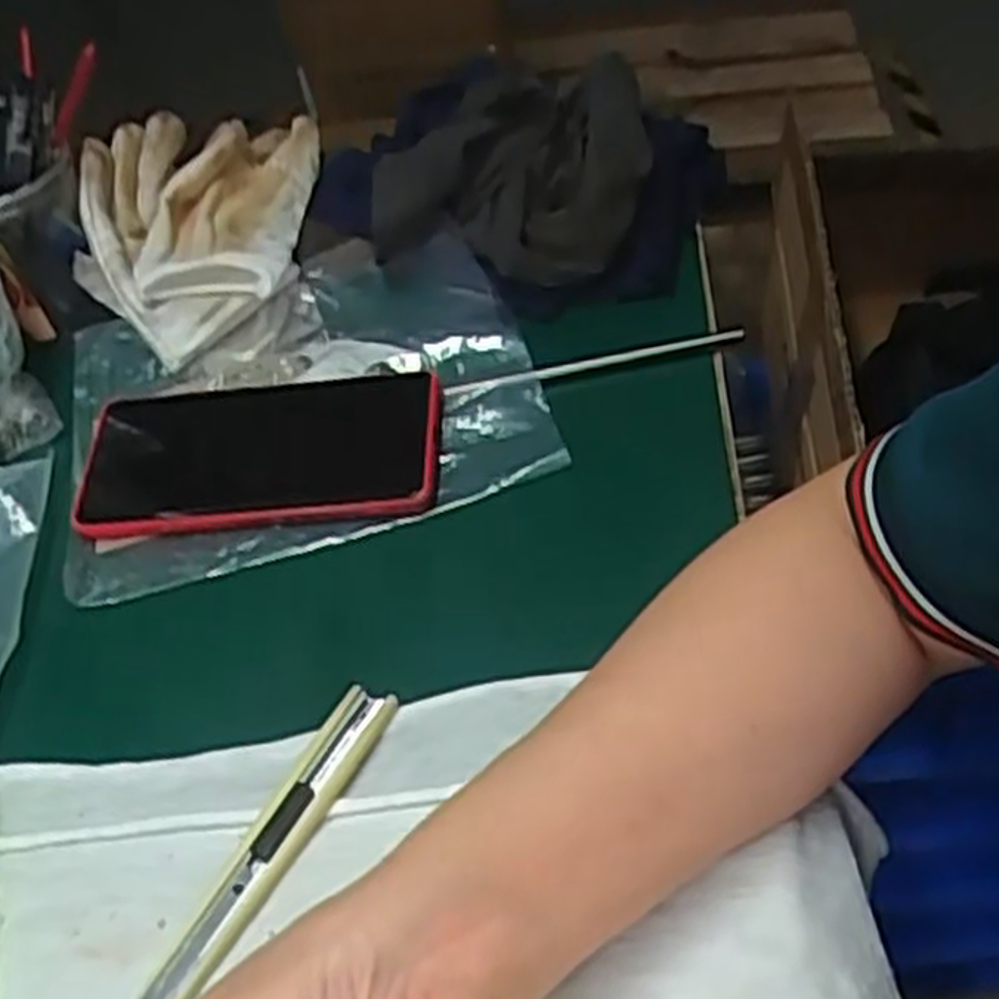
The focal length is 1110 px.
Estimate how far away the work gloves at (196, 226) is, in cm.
62.1
